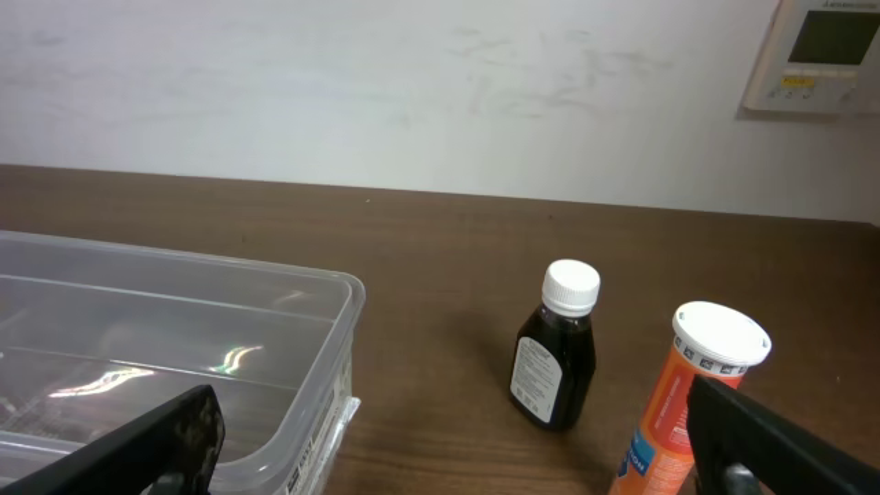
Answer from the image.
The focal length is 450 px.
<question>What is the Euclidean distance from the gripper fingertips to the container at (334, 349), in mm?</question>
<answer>Roughly 130 mm.</answer>
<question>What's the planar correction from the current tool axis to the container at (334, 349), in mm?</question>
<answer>49 mm to the left and 63 mm down.</answer>
